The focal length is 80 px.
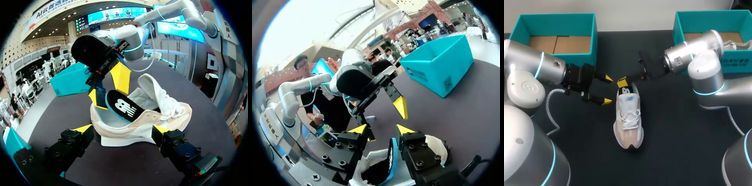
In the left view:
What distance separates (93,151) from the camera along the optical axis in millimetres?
174

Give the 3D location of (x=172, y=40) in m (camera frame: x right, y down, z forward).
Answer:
(2.351, -2.590, 2.764)

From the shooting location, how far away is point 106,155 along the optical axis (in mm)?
167

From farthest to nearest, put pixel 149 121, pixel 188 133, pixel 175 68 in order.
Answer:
1. pixel 175 68
2. pixel 188 133
3. pixel 149 121

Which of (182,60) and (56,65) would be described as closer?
(182,60)

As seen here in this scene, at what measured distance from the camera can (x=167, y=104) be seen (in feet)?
0.479

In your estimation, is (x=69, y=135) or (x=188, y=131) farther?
(x=188, y=131)

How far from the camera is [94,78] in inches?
6.75

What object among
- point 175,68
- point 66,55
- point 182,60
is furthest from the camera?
point 66,55

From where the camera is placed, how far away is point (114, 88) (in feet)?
1.453

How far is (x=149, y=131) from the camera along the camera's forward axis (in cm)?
14.8

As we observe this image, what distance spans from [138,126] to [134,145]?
9.0 cm

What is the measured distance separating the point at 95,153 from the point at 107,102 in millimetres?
168

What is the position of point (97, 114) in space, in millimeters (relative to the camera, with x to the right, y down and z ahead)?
(-51, 39, 150)

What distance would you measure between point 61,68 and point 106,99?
5.874 metres

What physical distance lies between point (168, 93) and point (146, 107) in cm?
22.3

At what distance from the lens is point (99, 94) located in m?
0.137

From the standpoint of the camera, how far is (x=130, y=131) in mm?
141

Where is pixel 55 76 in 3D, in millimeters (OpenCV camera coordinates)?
(-488, -135, 428)

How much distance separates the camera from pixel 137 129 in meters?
0.140

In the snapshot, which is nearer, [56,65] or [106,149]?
[106,149]

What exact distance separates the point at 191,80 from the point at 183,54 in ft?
3.259

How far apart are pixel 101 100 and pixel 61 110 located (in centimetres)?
35.6
